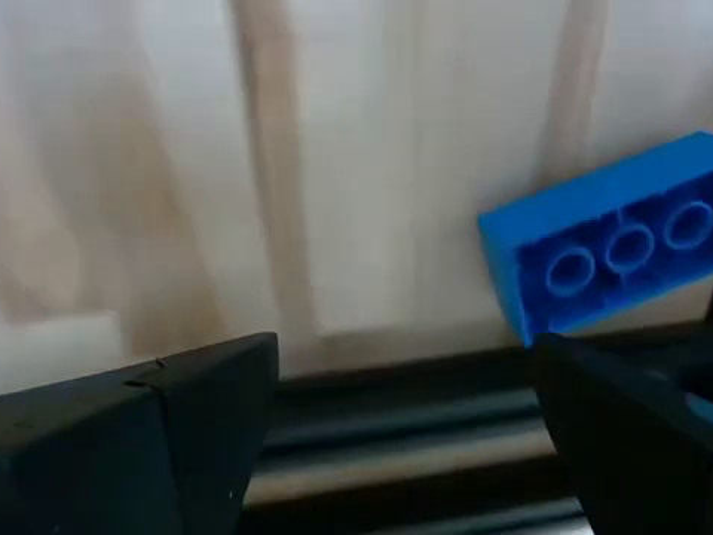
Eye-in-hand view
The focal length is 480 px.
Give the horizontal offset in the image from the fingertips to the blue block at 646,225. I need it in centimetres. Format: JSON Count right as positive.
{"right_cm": 6.1}

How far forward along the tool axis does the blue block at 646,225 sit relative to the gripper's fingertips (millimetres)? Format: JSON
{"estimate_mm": 21}

